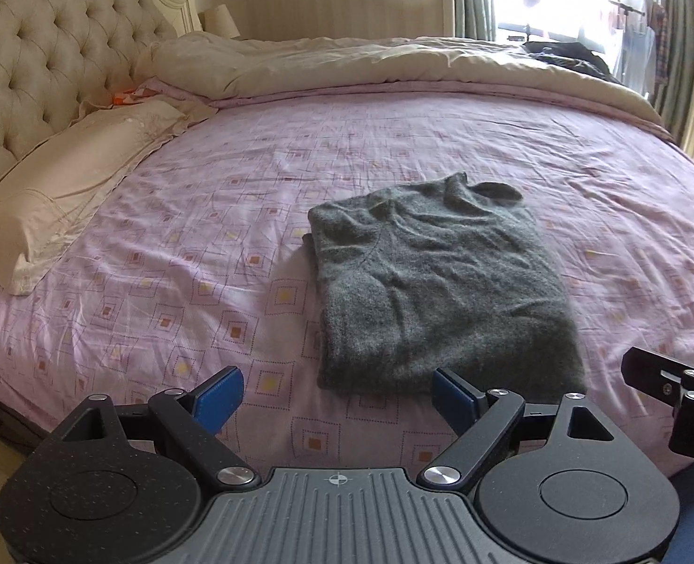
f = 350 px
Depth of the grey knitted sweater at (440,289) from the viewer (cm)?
24.4
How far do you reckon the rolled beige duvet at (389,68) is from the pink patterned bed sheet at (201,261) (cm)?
74.9
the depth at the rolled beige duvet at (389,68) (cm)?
78.9
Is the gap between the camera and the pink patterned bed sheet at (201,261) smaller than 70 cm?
Yes
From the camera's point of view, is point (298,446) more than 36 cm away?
No
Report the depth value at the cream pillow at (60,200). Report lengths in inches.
18.0
